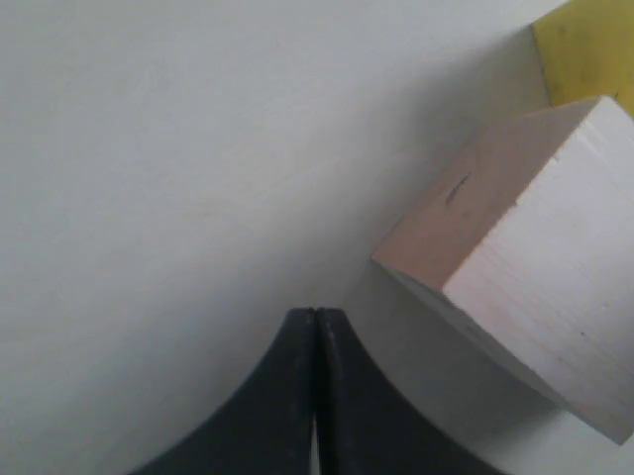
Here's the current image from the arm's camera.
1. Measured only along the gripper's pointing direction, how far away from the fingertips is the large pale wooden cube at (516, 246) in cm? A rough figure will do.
3 centimetres
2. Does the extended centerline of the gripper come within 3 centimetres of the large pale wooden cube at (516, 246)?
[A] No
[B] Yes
[A]
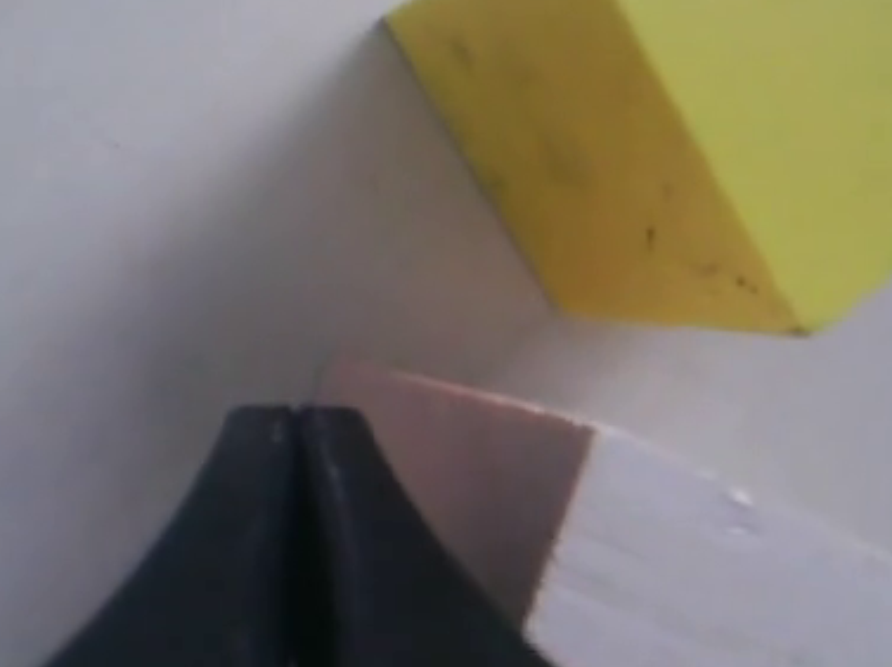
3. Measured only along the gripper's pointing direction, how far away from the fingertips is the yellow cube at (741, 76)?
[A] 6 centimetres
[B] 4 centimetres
[B]
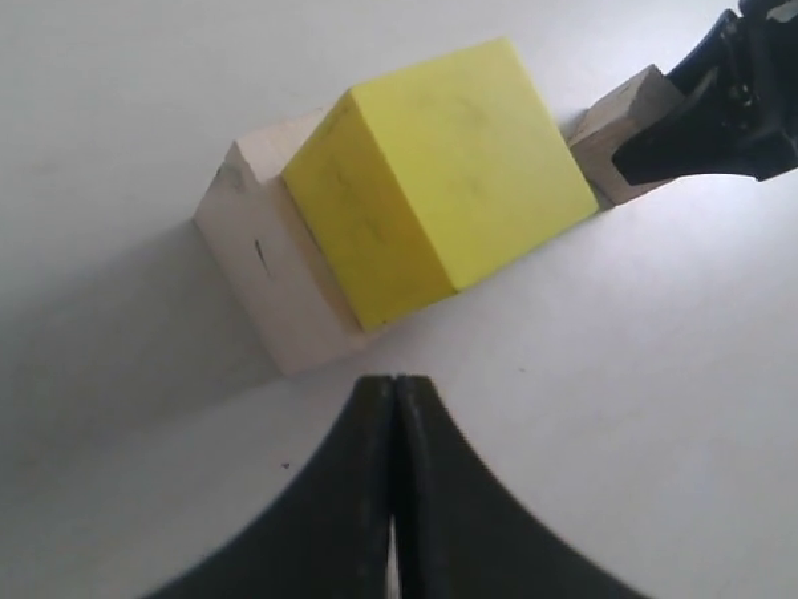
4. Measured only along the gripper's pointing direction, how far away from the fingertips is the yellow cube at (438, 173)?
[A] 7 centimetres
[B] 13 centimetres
[A]
